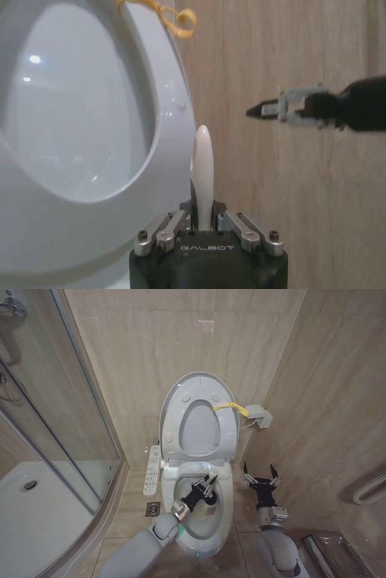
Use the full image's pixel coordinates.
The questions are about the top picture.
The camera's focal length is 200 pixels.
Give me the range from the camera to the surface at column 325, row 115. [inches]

10.1

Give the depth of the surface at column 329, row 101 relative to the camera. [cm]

25.1

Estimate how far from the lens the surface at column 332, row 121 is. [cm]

25.8

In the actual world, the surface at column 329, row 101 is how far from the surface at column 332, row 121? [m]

0.022

